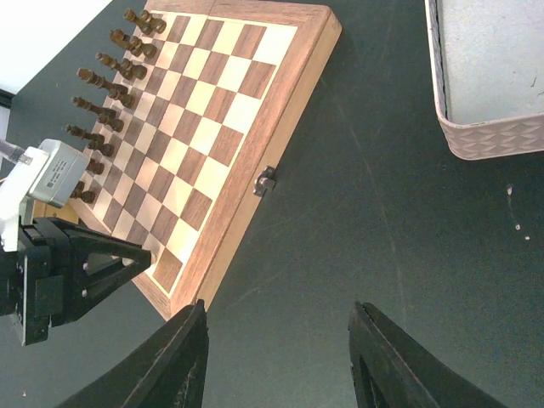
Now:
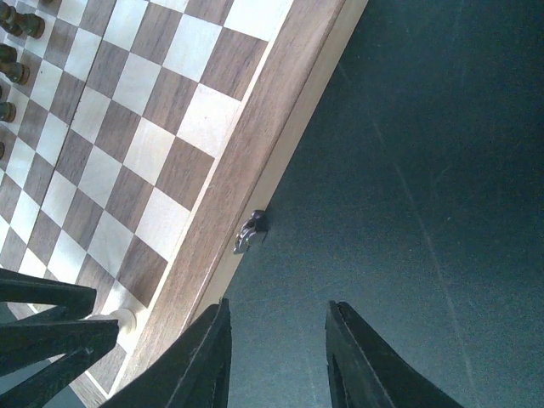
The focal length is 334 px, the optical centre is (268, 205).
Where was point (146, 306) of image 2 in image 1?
[197, 230]
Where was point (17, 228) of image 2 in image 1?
[117, 197]
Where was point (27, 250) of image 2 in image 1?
[123, 210]
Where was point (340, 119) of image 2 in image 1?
[320, 108]
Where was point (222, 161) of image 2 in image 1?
[248, 135]
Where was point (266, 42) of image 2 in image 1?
[275, 66]
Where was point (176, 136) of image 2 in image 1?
[222, 124]
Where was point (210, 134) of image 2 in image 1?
[242, 120]
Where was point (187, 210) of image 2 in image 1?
[226, 166]
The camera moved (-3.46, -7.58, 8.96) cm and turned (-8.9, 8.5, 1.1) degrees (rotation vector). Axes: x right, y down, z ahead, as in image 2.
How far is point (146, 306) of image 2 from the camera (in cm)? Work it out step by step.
Same point in image 1: (197, 230)
Lens distortion: small
Without the rotation = (197, 230) rotated by (8.9, -8.5, -1.1) degrees = (143, 180)
Disparity in y = 180 - 306 = -126 px
Pixels from centre = 180 - 205 = -25 px
Depth = (focal length × move down - pixels from centre × move ahead) / disparity = (334 × (-7.58) - (-25) × 8.96) / (-126) = (-2531.72 - (-224)) / (-126) = -2307.72 / (-126) = 18.3 cm
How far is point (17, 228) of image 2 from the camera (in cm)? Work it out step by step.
Same point in image 1: (117, 197)
Lens distortion: small
Without the rotation = (117, 197) rotated by (8.9, -8.5, -1.1) degrees = (49, 145)
Disparity in y = 145 - 228 = -83 px
Pixels from centre = 145 - 205 = -60 px
Depth = (focal length × move down - pixels from centre × move ahead) / disparity = (334 × (-7.58) - (-60) × 8.96) / (-83) = (-2531.72 - (-537.6)) / (-83) = -1994.12 / (-83) = 24.0 cm
